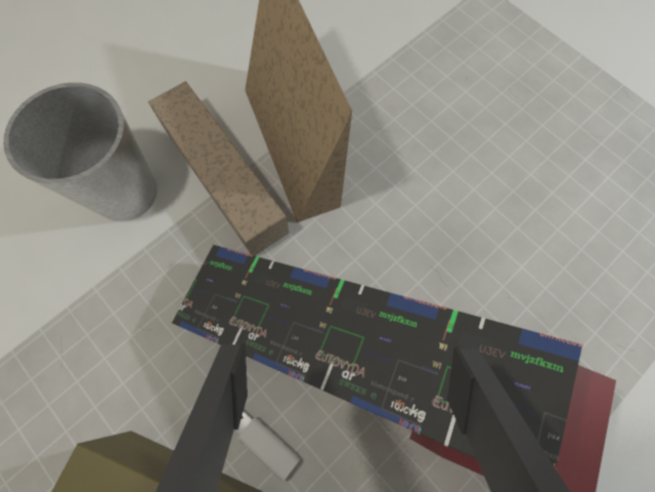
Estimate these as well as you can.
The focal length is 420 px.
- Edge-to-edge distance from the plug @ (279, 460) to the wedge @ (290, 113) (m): 0.137
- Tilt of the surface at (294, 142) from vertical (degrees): 17
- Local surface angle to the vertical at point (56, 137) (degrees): 7
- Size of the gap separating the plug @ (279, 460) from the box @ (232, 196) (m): 0.105
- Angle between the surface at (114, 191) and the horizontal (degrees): 83
